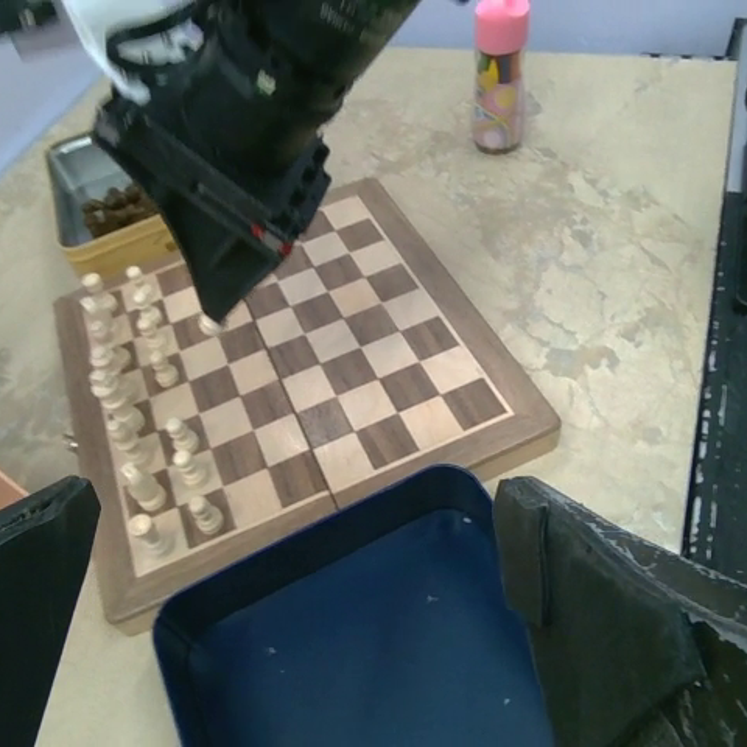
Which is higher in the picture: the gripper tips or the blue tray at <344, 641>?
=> The gripper tips
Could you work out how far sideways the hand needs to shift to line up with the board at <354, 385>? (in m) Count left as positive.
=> -0.018
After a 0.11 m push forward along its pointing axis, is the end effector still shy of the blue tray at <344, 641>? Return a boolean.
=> False
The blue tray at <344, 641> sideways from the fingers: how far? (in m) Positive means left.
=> -0.011
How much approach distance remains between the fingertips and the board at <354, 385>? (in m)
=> 0.212
